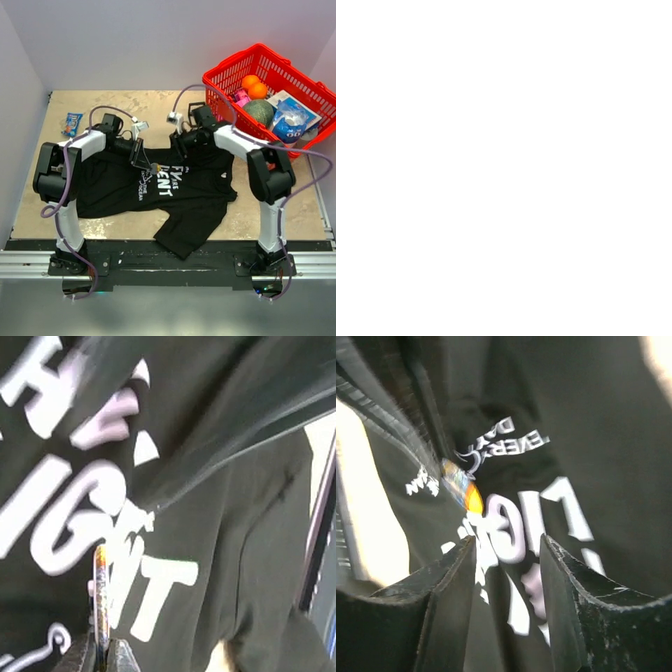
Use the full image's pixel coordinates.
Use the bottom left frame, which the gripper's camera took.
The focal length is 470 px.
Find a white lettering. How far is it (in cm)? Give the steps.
Position in the image: (36, 505)
Edge pixels: (13, 496), (36, 513)
Span in the image = sqrt((36 - 13)^2 + (513 - 496)^2) = 29 px
Actual span ≈ 1.2 cm
Distance from the camera = focal length * actual span / span in the image = 470 * 1.2 / 29 = 19.4 cm
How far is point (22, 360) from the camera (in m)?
0.19
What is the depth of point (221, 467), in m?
0.30
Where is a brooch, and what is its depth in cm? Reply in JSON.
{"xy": [100, 587], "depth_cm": 14.6}
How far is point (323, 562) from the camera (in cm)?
44.2
